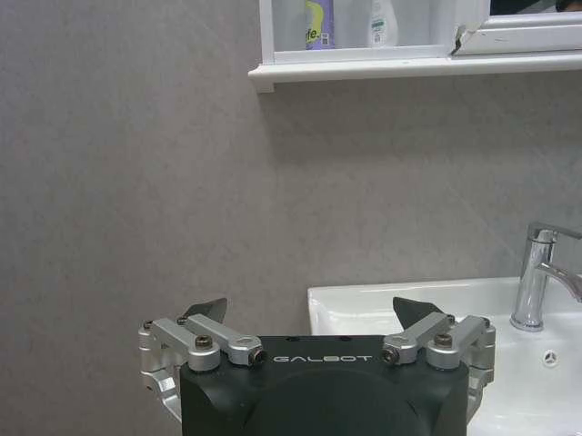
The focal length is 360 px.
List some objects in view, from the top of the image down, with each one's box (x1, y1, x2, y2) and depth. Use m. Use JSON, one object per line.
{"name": "purple and yellow bottle", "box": [306, 0, 335, 50], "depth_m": 0.536}
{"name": "white plastic bottle", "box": [368, 0, 398, 47], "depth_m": 0.538}
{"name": "white wall cabinet", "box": [249, 0, 582, 92], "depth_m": 0.564}
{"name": "chrome faucet", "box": [510, 223, 582, 332], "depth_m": 0.602}
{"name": "white ceramic sink", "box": [308, 278, 582, 436], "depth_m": 0.592}

